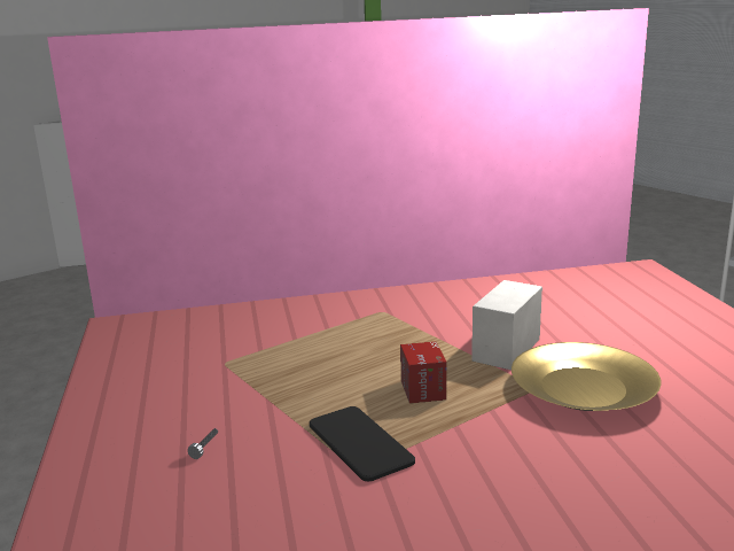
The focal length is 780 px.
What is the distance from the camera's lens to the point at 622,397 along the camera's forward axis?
1046 mm

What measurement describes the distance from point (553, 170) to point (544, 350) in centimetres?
54.9

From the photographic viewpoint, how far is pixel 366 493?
34.46 inches

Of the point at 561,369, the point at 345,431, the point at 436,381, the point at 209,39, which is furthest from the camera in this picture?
the point at 209,39

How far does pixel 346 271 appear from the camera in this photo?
5.124 ft

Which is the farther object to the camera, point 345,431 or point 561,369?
point 561,369

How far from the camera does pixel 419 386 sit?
104.8cm

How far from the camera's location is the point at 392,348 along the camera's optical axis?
1.217m

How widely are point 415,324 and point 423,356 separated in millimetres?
245

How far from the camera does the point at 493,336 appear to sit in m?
1.134

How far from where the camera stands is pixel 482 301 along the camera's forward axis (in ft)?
3.773

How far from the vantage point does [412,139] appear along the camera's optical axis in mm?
1495

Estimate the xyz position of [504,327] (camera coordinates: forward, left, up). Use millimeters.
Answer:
(1120, -198, -75)

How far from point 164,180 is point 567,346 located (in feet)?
2.549

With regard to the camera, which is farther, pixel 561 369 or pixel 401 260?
pixel 401 260

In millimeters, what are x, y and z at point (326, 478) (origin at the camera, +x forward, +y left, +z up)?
(904, 47, -236)

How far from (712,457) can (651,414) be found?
10.5 centimetres
